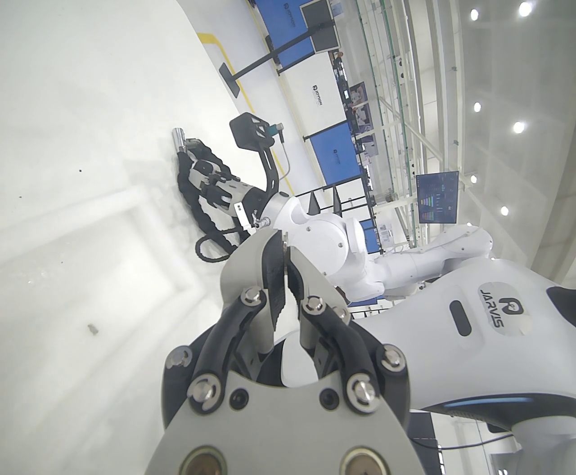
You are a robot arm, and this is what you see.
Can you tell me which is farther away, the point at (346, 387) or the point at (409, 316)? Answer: The point at (409, 316)
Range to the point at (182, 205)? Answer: Approx. 36.0 cm
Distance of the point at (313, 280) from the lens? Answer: Approx. 10.5 cm
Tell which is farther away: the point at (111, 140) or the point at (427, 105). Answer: The point at (427, 105)
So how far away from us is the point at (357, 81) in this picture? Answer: Approx. 452.3 cm
